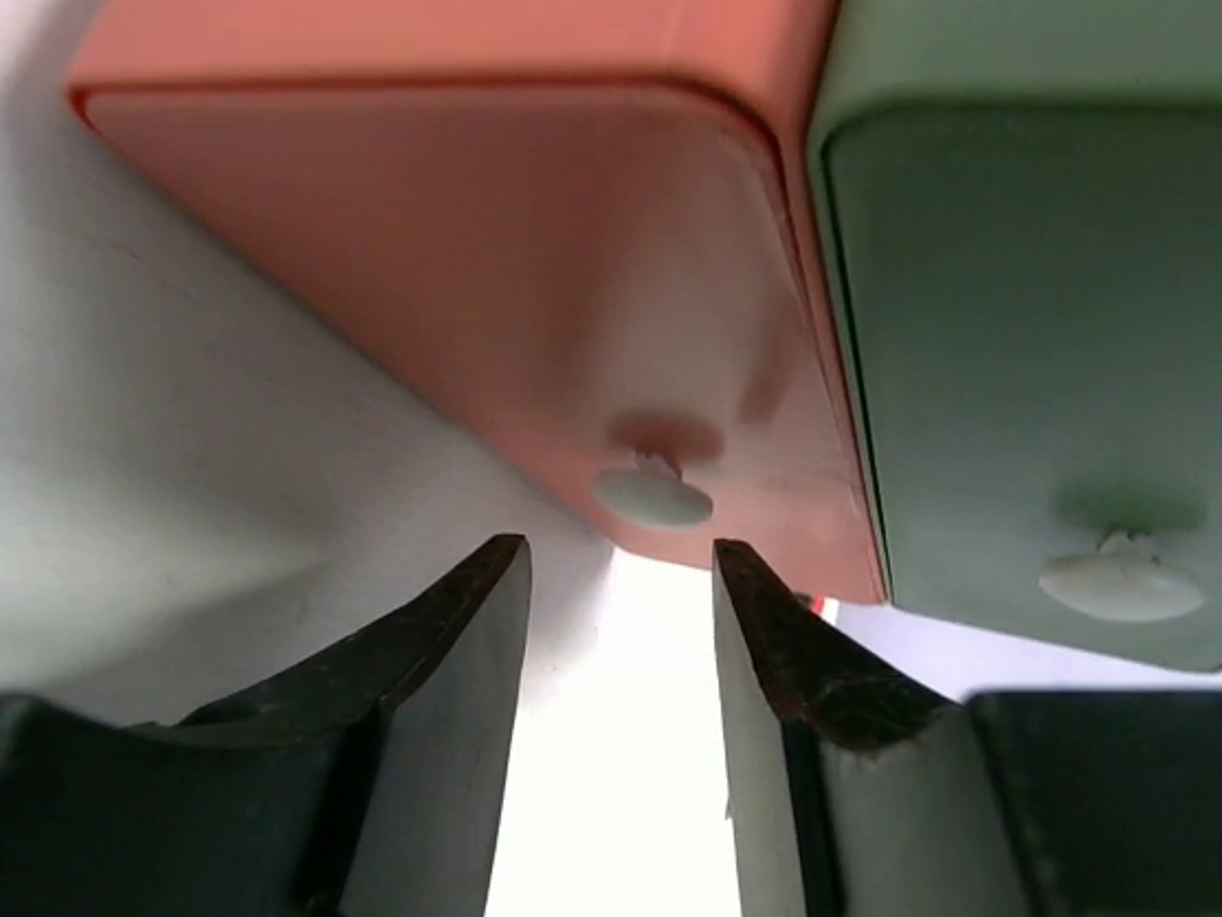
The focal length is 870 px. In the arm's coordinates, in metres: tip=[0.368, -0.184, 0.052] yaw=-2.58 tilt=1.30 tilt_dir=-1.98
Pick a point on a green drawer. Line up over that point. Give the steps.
Green drawer: pixel (1093, 130)
Where the gripper would land: (618, 556)
Offset right in the image: about -0.065 m (as if seen from straight overhead; perspective puts the point's pixel right of the landing spot)
Offset up in the image: about 0.064 m
Image right, in the arm's axes = (cos(yaw), sin(yaw)) = (cos(-2.58), sin(-2.58)) = (-0.846, -0.533)
Image up, in the arm's axes = (-sin(yaw), cos(yaw)) = (0.533, -0.846)
Move = offset right * image right + offset up * image up = -0.065 * (-0.846, -0.533) + 0.064 * (0.533, -0.846) = (0.089, -0.019) m
Goal = tip + move = (0.368, -0.184) + (0.089, -0.019) = (0.457, -0.203) m
Length of the move = sqrt(0.089^2 + (-0.019)^2) = 0.091 m
Already lined up (within 0.02 m)? 0.091 >= 0.02, so no
